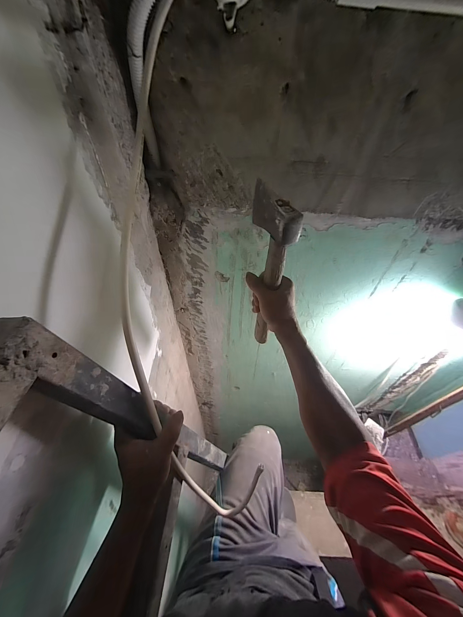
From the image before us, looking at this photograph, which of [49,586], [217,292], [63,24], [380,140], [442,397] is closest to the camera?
[63,24]

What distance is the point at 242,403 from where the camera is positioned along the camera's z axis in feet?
4.063

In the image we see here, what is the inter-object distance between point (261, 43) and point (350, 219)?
0.994 feet

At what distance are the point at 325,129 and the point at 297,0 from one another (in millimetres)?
140

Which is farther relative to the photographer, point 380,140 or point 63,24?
point 380,140

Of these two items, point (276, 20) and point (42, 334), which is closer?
point (42, 334)

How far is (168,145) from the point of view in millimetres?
409

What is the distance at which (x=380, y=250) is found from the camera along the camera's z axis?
0.506 meters

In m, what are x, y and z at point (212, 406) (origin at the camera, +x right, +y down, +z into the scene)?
(-0.104, 0.543, 1.293)

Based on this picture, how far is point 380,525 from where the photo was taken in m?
0.246

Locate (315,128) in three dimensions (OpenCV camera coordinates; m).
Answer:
(0.130, -0.280, 0.363)

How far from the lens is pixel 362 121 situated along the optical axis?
35.2 centimetres

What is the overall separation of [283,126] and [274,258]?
0.208 meters

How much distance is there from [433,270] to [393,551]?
53.7cm

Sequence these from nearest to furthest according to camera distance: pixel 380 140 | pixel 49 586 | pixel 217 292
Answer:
pixel 49 586
pixel 380 140
pixel 217 292

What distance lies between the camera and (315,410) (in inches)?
15.11

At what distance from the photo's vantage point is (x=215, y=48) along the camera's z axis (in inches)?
12.28

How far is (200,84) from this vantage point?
13.33 inches

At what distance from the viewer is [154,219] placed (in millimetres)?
500

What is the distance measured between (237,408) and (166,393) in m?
0.679

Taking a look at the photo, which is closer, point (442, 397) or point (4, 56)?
point (4, 56)

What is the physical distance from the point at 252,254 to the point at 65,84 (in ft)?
1.282

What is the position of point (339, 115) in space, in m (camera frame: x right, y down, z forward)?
(0.163, -0.290, 0.350)
